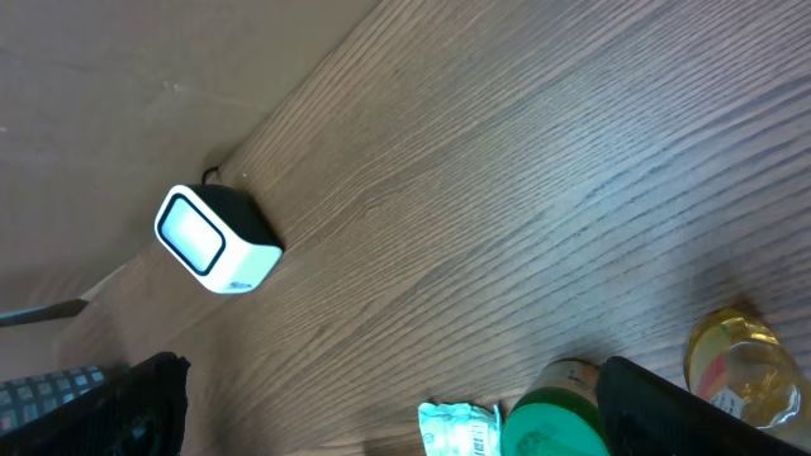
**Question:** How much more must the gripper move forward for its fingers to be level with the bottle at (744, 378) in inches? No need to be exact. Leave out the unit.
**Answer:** 3

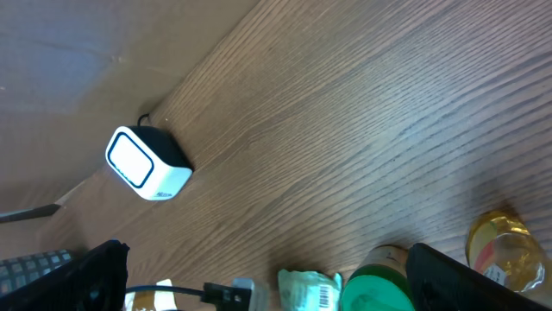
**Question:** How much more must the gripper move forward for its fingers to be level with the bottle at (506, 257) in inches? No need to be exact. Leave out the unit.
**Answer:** 3

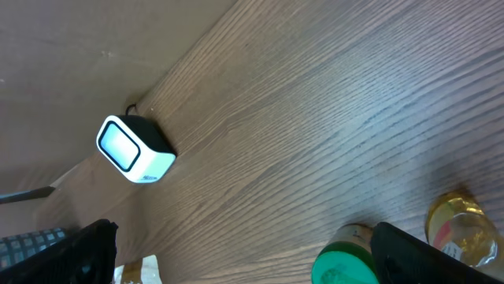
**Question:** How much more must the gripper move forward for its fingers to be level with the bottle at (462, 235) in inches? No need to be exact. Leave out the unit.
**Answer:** 3

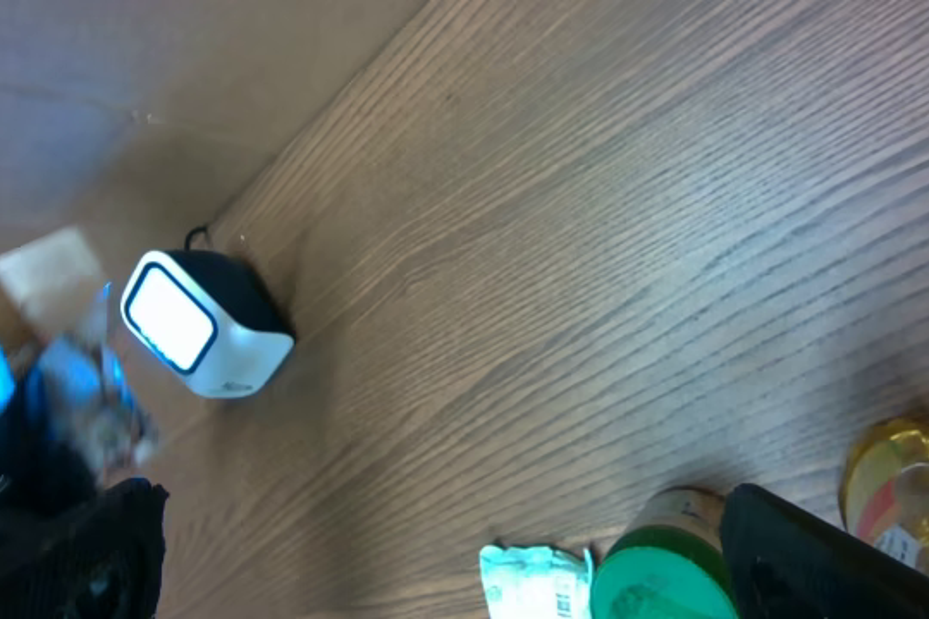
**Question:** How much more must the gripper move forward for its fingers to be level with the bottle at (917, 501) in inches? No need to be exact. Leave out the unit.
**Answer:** 3

